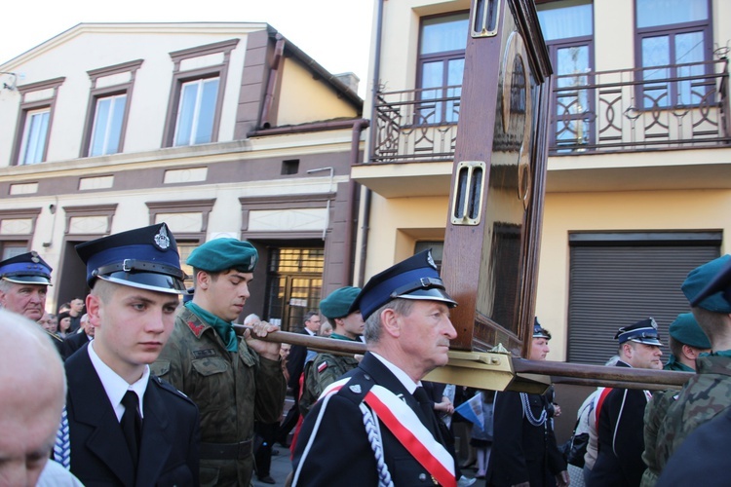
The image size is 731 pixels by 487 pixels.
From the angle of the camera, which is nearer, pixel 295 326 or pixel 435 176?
pixel 435 176

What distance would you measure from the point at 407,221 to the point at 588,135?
2949mm

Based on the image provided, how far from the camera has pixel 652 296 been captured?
8062mm

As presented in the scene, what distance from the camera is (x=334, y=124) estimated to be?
9977mm

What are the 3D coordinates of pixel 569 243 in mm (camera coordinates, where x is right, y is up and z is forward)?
(2972, 7, 8477)

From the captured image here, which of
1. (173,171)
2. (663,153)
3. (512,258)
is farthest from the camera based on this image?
(173,171)

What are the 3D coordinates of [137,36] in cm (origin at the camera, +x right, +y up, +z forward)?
(-501, 456, 1282)

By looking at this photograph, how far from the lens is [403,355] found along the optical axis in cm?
203

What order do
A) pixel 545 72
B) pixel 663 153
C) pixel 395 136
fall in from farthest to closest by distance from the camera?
pixel 395 136 > pixel 663 153 > pixel 545 72

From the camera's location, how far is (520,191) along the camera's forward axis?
96.0 inches

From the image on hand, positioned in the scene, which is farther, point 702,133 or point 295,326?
point 295,326

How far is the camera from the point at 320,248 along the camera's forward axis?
34.2ft

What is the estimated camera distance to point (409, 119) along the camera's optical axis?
375 inches

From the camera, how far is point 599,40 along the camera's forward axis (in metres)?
8.56

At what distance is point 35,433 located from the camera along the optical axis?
94 centimetres

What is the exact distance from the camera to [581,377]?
5.64 feet

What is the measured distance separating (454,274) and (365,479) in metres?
0.67

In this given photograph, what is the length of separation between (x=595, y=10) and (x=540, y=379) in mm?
8290

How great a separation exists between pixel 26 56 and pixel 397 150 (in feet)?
35.3

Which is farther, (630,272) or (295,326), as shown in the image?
(295,326)

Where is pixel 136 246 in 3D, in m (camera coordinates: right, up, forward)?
(-0.79, -0.01, 2.01)

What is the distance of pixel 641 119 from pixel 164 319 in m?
7.82

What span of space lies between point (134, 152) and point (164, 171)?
0.87 meters
